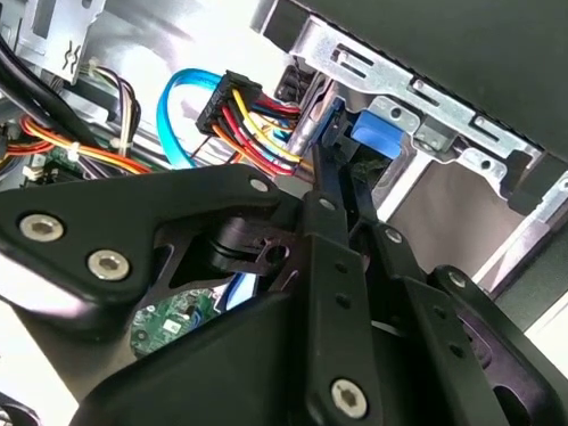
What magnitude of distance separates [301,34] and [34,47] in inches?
7.31

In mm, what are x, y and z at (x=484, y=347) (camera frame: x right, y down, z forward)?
(46, 31, 102)

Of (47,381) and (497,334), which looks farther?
(497,334)

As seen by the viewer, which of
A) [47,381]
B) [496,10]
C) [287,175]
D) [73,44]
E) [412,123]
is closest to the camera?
[47,381]

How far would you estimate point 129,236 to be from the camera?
78mm

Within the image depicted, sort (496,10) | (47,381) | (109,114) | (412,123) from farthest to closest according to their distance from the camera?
(109,114), (412,123), (496,10), (47,381)

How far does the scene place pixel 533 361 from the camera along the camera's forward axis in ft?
0.31

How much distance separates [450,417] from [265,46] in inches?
10.38

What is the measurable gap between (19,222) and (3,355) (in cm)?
2.2

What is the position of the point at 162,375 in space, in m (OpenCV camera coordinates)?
(-0.017, 0.022, 0.063)

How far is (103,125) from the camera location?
316 millimetres

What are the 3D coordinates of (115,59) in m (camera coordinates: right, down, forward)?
(-0.113, -0.103, 0.303)

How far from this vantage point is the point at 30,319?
0.225ft

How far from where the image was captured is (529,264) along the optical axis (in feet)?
0.49

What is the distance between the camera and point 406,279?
10.3cm

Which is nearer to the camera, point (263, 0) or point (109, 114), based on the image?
point (263, 0)

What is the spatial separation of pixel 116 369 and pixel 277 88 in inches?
9.12

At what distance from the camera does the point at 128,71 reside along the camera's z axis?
0.31 metres

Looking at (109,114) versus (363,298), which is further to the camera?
(109,114)

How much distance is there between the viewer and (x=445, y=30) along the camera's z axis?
0.385ft

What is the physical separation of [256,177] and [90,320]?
0.06 metres

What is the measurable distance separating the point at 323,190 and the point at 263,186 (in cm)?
2.5

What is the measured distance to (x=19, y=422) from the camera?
0.36 meters
